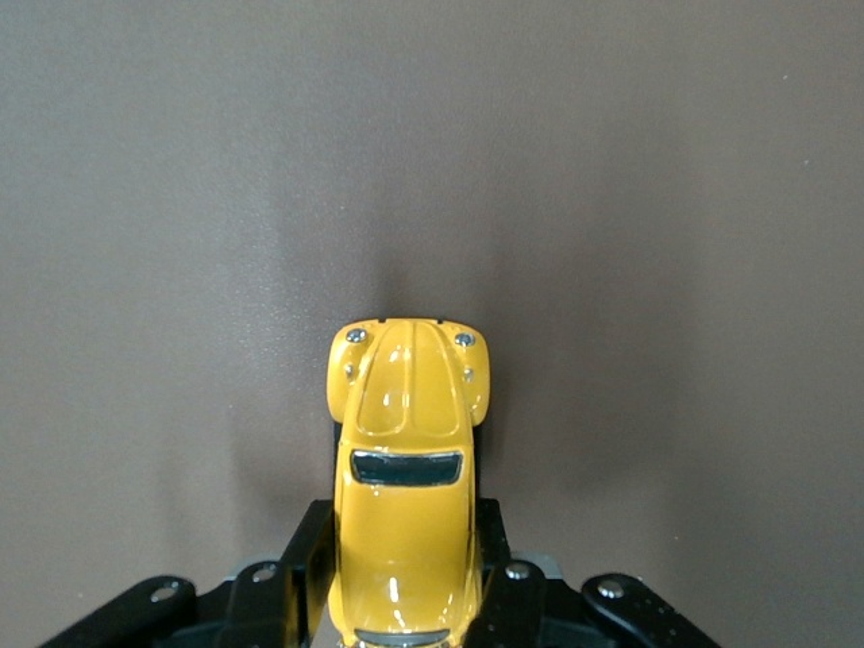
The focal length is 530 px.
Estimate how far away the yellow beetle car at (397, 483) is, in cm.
14.1
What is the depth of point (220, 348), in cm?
16.1
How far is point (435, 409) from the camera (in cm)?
14.0
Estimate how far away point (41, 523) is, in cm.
16.2
